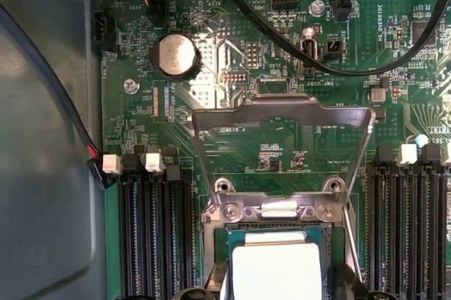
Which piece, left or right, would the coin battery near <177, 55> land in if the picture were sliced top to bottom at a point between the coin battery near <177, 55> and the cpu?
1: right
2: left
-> 2
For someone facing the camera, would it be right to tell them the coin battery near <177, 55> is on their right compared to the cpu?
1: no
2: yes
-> 2
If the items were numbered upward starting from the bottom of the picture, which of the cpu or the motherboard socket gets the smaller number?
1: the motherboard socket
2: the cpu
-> 2
